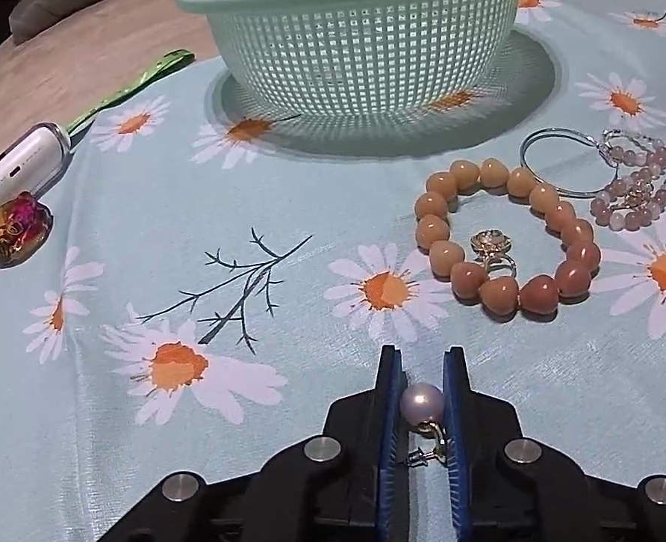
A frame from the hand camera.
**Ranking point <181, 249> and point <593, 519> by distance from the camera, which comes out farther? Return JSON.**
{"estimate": "point <181, 249>"}

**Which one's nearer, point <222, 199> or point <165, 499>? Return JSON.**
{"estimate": "point <165, 499>"}

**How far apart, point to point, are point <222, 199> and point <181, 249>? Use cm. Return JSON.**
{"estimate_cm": 3.1}

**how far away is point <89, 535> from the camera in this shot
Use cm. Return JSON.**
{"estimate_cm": 10.7}

